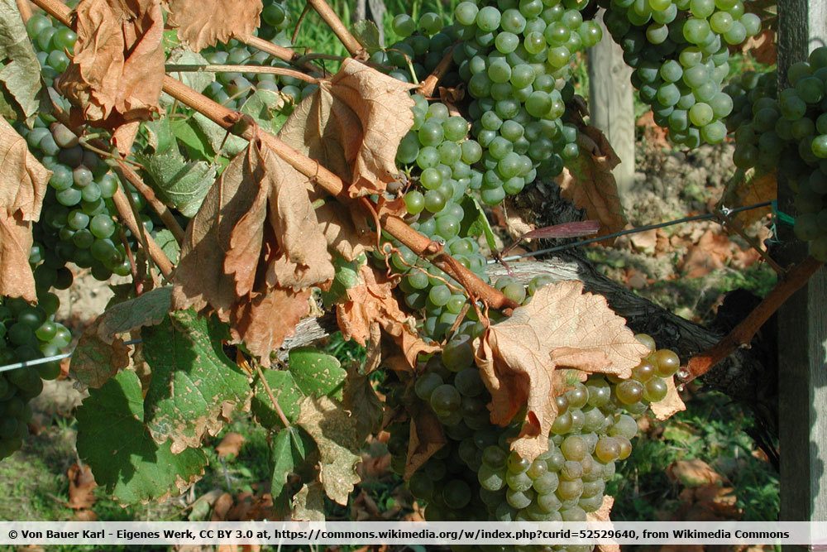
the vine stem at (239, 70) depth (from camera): 25 inches
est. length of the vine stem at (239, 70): 3 inches
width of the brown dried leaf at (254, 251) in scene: 3 inches
